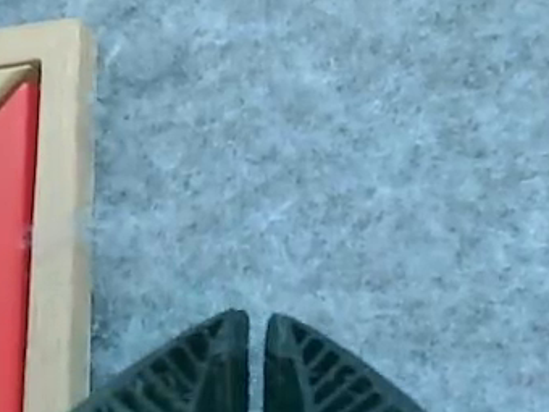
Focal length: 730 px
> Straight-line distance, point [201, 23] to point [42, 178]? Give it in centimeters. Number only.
5.2
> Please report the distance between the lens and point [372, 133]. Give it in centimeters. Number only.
15.8
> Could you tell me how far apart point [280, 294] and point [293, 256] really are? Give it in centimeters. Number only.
0.9
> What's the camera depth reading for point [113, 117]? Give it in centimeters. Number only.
17.3
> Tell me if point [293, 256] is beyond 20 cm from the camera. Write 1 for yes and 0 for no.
0
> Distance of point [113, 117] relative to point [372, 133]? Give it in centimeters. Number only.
6.1
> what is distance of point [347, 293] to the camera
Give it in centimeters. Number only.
15.1
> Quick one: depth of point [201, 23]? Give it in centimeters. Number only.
17.4
